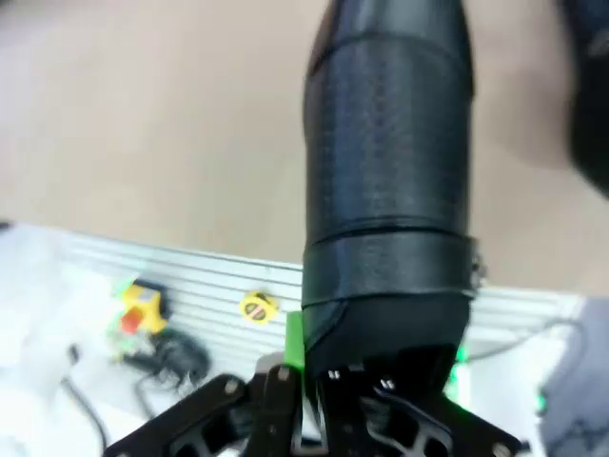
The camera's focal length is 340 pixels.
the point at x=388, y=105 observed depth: 10.4 centimeters
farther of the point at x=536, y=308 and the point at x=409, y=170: The point at x=536, y=308
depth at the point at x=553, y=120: 22.9 centimeters
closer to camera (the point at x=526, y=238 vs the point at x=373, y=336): The point at x=373, y=336
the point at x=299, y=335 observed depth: 12.3 centimeters
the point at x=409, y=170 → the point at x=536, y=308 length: 51.5 centimeters
